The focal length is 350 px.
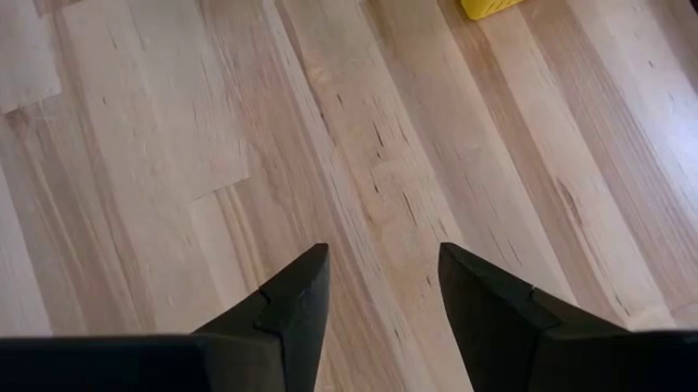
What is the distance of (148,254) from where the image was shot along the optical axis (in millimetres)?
190

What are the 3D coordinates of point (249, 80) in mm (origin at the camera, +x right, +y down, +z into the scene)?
(-62, -67, 202)

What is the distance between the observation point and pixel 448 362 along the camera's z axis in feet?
0.608

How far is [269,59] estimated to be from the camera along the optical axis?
0.204 m

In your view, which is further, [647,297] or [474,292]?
[647,297]

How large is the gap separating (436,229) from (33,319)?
0.220 meters

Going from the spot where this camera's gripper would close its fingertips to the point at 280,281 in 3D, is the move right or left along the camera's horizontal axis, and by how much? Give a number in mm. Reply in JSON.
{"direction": "left", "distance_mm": 27}

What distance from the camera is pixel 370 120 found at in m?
0.200

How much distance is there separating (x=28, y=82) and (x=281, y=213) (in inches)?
6.50

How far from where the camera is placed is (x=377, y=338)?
0.186 metres

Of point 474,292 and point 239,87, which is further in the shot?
point 239,87

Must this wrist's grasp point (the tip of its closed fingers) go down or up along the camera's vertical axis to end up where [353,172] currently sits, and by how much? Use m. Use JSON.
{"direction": "up", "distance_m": 0.032}

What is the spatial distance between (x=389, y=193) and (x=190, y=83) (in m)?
0.130

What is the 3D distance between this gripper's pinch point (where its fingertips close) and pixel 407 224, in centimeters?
8.6

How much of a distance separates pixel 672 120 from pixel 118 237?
1.043 ft

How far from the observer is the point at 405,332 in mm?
187

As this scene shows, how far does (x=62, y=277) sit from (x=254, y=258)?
10.4cm

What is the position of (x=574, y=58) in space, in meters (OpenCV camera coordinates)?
(0.127, -0.081, 0.205)

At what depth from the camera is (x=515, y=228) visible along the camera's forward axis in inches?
7.62

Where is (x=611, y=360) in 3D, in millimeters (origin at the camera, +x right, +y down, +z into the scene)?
(32, 21, 44)

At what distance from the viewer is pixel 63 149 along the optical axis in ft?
0.644

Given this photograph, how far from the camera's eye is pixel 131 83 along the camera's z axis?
0.660 feet

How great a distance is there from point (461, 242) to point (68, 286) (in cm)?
21.3

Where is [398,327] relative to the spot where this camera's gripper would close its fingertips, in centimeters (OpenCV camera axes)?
(1.1, 5.0, 7.8)
